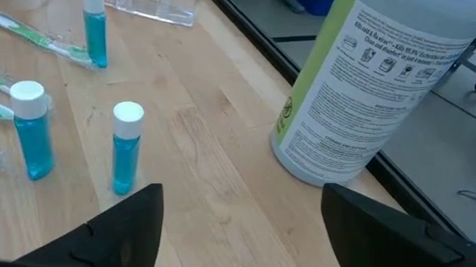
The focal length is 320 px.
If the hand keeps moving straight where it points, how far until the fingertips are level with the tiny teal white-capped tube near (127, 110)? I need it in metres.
0.135 metres more.
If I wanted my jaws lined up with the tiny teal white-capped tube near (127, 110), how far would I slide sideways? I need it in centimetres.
7.3 centimetres left, approximately.
